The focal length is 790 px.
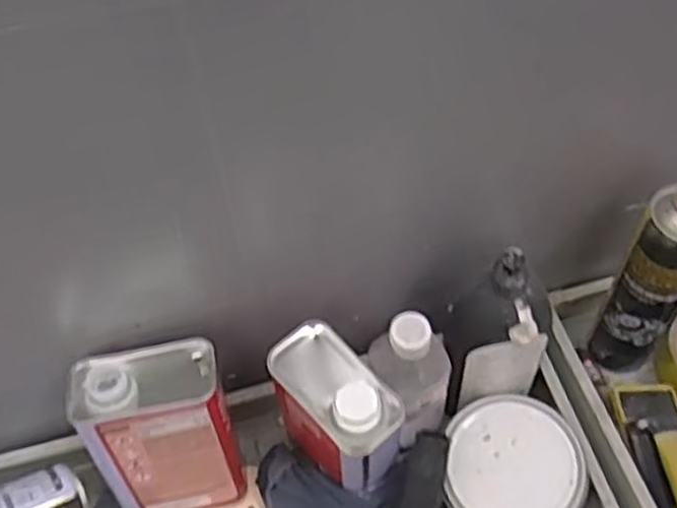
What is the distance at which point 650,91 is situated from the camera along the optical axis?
0.99 m

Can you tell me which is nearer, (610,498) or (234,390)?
(610,498)

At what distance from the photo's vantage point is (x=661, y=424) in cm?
74.3

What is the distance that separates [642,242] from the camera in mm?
674

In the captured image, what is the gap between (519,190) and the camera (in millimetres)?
821

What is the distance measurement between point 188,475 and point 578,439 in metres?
0.35

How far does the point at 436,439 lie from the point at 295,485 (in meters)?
0.15

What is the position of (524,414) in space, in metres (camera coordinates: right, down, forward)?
(0.171, 0.147, 0.722)

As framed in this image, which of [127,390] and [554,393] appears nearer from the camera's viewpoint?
[127,390]

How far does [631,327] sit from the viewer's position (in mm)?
750

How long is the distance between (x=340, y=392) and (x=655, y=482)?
12.57 inches

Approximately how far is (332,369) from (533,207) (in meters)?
0.28

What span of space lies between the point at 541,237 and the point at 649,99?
0.33 m

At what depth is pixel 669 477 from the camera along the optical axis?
71.5cm

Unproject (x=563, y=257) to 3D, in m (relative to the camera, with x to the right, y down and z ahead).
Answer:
(0.221, 0.004, 0.771)

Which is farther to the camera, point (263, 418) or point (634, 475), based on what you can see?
point (263, 418)

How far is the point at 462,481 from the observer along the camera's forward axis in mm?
702

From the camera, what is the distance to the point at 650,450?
2.398 feet

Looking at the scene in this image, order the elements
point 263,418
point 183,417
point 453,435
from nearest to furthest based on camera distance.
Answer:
1. point 183,417
2. point 453,435
3. point 263,418

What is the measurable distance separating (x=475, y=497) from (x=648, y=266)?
25.3 cm

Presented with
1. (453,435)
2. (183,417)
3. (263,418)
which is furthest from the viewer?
(263,418)

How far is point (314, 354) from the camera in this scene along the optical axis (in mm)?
661

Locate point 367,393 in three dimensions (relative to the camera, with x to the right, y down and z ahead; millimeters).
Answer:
(23, 110, 623)
